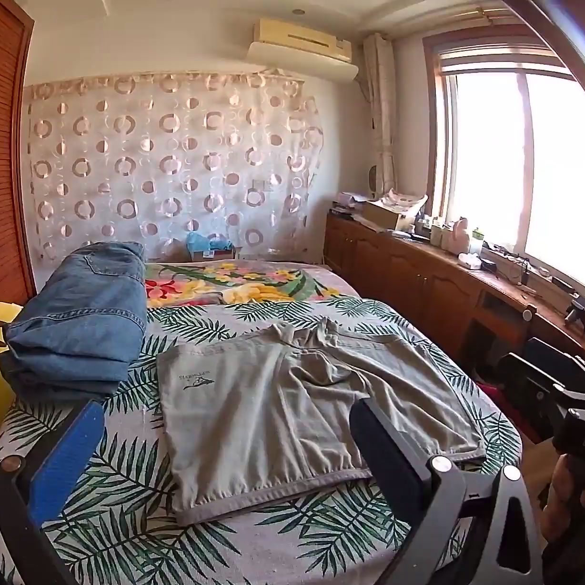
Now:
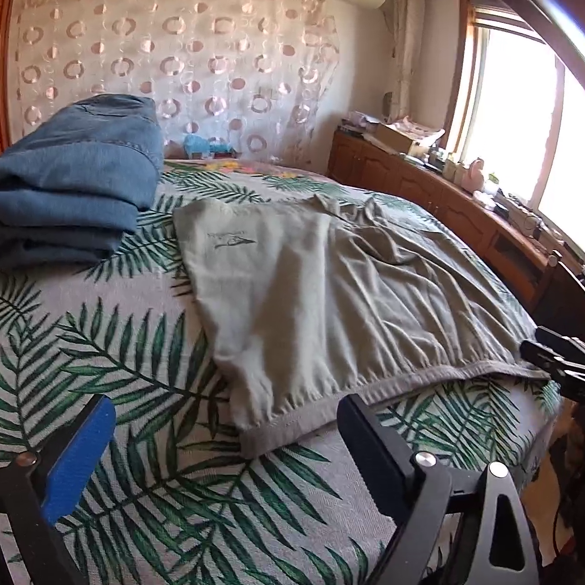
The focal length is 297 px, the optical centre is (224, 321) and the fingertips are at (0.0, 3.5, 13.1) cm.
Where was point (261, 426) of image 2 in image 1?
[186, 510]
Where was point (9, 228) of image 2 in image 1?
[41, 378]
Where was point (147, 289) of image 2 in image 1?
[135, 423]
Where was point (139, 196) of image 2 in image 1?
[127, 355]
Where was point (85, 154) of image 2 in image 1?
[87, 329]
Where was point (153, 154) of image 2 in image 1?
[137, 316]
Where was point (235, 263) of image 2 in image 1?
[195, 401]
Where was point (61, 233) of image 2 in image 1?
[76, 383]
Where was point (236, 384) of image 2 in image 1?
[179, 487]
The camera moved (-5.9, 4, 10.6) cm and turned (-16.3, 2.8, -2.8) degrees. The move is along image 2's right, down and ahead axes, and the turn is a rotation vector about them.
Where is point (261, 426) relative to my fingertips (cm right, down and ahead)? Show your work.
In image 1: (186, 510)
Lens distortion: too large to triangulate
Estimated depth ≈ 11.8 cm
Right of the camera ≈ 1.5 cm
Down from the camera ≈ 4.4 cm
From the fingertips = (right, down, depth) - fingertips = (1.5, 4.4, 11.8) - (0.0, 3.5, 13.1) = (1.5, 0.9, -1.3) cm
Would closing now pinch that exact spot? yes
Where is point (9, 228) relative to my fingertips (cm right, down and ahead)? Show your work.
In image 1: (41, 378)
Lens distortion: too large to triangulate
Estimated depth ≈ 16.1 cm
Right of the camera ≈ -15.2 cm
Down from the camera ≈ -6.5 cm
From the fingertips = (right, down, depth) - fingertips = (-15.2, -6.5, 16.1) - (0.0, 3.5, 13.1) = (-15.2, -10.0, 3.0) cm
Would closing now pinch that exact spot? no
